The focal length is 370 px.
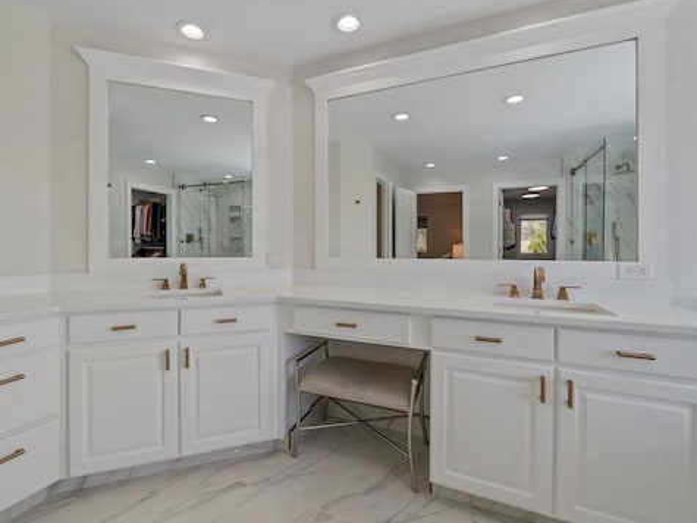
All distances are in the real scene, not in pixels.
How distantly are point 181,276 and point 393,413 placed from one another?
1.56 metres

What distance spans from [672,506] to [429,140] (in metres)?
1.87

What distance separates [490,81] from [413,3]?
1.89 ft

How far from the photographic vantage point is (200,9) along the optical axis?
6.25ft

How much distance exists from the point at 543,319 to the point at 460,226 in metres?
0.80

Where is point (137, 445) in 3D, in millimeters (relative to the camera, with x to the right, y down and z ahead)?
(-1005, 869, 1751)

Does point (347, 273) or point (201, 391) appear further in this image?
point (347, 273)

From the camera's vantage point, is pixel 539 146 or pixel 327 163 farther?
pixel 327 163

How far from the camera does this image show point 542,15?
192cm

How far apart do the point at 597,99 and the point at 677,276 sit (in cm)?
90

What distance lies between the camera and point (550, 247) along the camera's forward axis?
1969 millimetres

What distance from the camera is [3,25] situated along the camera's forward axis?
1.74 m

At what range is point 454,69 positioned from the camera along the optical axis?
6.88 feet

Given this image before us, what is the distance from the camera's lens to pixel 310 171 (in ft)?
8.26

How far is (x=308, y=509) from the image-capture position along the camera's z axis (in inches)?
66.0

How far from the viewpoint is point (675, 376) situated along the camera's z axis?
1343 millimetres

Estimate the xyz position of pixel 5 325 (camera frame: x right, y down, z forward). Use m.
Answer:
(-1.36, 0.25, 1.41)

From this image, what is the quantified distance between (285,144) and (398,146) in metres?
0.79

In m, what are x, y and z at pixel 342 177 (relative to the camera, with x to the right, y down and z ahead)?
(-0.05, -0.56, 2.45)

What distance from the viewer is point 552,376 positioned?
1496 mm

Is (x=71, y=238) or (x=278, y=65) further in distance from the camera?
(x=278, y=65)
